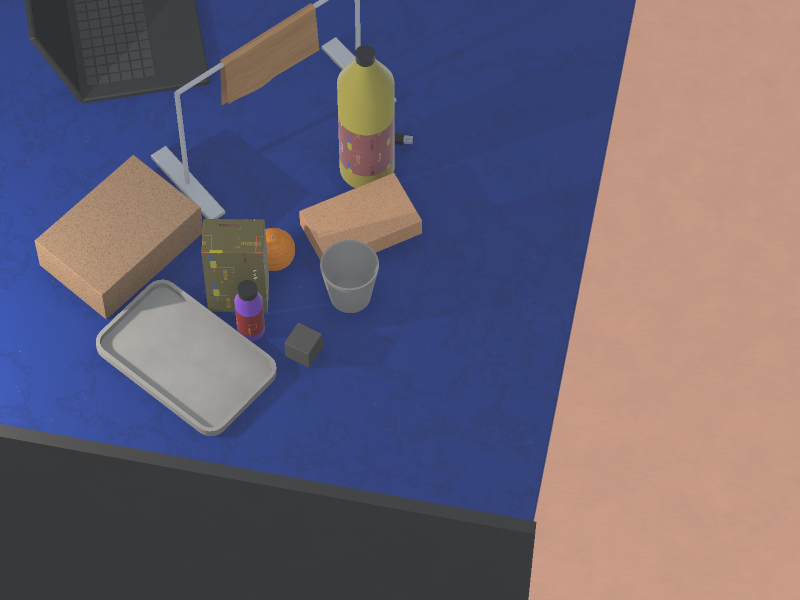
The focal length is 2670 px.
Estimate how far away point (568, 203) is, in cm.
426.4
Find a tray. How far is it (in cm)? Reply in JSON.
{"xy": [186, 357], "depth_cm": 411.5}
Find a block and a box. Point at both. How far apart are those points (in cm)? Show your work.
Block: at (303, 345), depth ≈ 408.0 cm
Box: at (363, 217), depth ≈ 420.3 cm
Difference across the image ≈ 21.9 cm
Depth difference = 420.3 − 408.0 = 12.3 cm
Straight-line distance = √(difference across the image² + depth difference²) = √(21.9² + 12.3²) = 25.1 cm
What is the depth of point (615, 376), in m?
4.846
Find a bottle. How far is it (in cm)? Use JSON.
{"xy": [249, 311], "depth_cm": 405.9}
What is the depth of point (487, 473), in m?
4.016
